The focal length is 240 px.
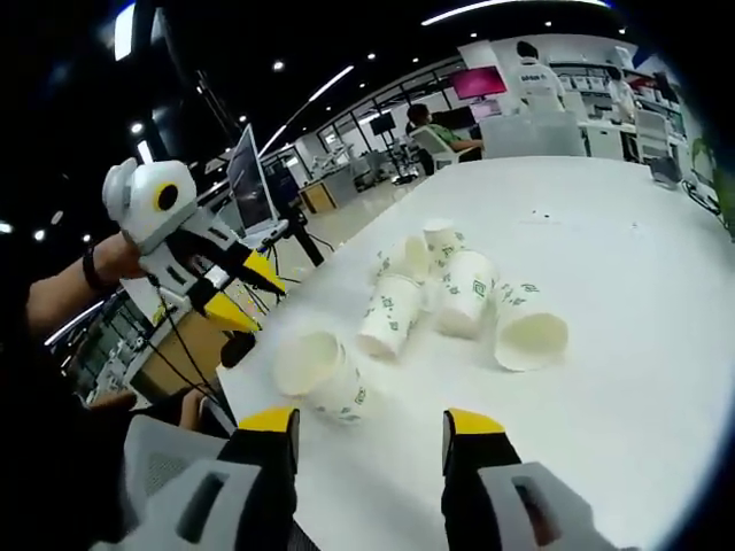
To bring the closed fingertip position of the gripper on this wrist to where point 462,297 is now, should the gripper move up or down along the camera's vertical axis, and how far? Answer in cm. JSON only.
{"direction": "up", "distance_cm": 5.1}

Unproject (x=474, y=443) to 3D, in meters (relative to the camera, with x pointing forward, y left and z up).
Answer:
(0.070, -0.039, -0.055)

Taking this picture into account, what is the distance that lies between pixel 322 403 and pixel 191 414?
0.667 meters

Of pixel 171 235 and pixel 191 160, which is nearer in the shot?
pixel 171 235

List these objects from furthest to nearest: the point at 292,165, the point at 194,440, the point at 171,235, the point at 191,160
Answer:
1. the point at 292,165
2. the point at 191,160
3. the point at 194,440
4. the point at 171,235

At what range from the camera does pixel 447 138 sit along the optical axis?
5.139ft

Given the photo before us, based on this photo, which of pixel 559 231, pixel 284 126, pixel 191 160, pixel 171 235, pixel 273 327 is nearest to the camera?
pixel 171 235

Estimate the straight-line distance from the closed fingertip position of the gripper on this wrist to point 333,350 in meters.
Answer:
0.082

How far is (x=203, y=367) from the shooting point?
1441 mm

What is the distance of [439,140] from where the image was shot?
1577 mm

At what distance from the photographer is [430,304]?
32.7 centimetres

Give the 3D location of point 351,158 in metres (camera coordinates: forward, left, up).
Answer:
(4.773, 0.389, 3.017)

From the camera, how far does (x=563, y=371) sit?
0.543ft

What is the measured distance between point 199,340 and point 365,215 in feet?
8.879

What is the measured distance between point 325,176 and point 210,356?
4.127m

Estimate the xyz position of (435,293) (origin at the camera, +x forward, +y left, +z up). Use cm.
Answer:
(34.0, -9.6, 0.1)

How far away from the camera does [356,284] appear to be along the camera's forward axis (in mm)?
462

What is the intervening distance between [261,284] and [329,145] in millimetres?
6290

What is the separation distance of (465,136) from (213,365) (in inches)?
174.92

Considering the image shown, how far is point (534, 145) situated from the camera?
655 millimetres

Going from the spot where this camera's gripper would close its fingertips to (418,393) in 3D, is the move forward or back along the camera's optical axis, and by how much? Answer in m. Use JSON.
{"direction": "forward", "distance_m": 0.103}

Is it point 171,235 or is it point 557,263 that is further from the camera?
point 557,263

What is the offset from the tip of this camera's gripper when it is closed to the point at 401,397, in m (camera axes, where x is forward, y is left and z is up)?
(0.107, -0.022, -0.054)

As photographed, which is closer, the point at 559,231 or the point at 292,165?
the point at 559,231

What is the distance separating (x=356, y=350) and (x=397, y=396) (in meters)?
0.100

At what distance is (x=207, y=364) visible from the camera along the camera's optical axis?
1460 millimetres

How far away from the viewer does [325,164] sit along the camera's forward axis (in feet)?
15.176
